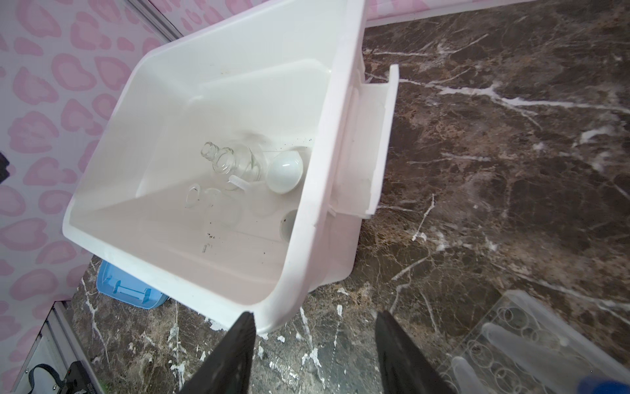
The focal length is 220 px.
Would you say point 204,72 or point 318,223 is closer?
point 318,223

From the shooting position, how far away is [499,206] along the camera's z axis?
0.220 meters

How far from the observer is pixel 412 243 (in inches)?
9.65

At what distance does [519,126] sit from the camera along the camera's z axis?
9.18 inches

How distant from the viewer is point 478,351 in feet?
0.634

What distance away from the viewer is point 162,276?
0.491 feet

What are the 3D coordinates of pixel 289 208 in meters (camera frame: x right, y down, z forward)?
(-0.035, 0.015, 0.328)

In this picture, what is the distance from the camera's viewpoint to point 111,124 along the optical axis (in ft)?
0.887

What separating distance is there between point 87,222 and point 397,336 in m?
0.330

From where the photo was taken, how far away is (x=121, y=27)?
0.556m

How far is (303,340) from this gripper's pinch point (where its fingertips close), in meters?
0.204

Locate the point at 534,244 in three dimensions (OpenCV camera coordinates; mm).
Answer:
(203, 40, 201)

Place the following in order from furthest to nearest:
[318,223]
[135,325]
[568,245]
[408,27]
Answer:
[135,325]
[408,27]
[568,245]
[318,223]

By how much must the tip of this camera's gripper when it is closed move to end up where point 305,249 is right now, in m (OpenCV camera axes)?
(-0.003, -0.027, 0.014)

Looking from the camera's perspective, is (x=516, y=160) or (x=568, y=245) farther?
(x=516, y=160)

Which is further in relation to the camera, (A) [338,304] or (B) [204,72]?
(B) [204,72]

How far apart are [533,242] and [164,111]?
457 mm

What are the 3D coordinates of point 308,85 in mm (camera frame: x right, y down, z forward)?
(-5, -129, 270)

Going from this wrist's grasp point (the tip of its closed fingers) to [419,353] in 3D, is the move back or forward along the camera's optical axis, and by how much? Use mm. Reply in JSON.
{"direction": "back", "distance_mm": 25}

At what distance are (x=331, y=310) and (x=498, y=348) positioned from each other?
156 mm

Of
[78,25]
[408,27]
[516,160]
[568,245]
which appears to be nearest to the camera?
[568,245]

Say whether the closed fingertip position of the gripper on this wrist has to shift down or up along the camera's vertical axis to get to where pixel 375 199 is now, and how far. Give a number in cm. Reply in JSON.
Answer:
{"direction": "up", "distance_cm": 5.0}

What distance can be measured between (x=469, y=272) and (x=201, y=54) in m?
0.366

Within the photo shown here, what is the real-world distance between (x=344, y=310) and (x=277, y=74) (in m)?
0.271

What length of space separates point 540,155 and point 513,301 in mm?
137

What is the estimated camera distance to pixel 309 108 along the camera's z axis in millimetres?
304

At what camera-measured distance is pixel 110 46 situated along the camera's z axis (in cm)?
54.8
